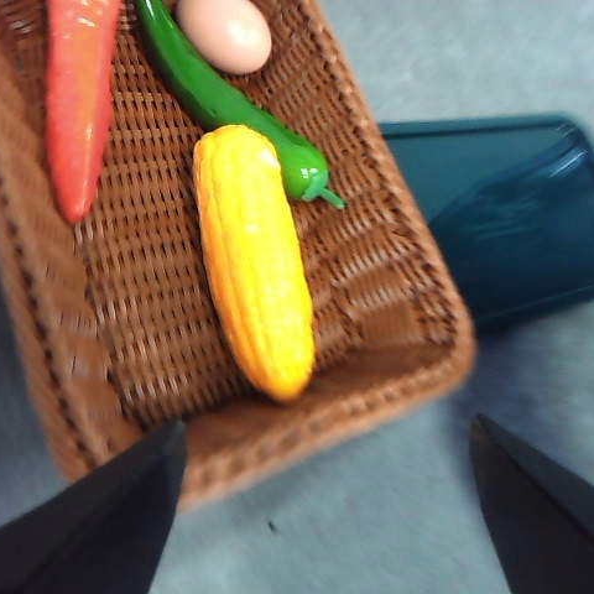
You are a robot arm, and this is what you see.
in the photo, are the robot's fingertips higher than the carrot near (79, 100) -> No.
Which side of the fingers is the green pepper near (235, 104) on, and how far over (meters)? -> It's 0.054m left.
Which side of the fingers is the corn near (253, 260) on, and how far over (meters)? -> It's 0.037m left.
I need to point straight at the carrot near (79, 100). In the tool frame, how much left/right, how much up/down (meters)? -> The in-plane displacement from the gripper axis to the carrot near (79, 100) amounts to 0.121m left and 0.065m up.
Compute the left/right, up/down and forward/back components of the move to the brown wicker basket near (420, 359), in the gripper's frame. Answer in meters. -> The gripper should go 0.044m right, 0.056m down and 0.147m forward.
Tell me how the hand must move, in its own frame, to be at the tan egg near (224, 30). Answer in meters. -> The TCP reaches the tan egg near (224, 30) after a tool-frame translation of 0.062m left, 0.102m up and 0.254m forward.
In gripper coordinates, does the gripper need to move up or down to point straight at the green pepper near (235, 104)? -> To aim directly at the green pepper near (235, 104), the end effector must shift, in its own frame, up.
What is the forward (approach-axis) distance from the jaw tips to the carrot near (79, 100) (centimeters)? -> 18.3cm ahead.
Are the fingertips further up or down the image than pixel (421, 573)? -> In the image, the fingertips appear further up.
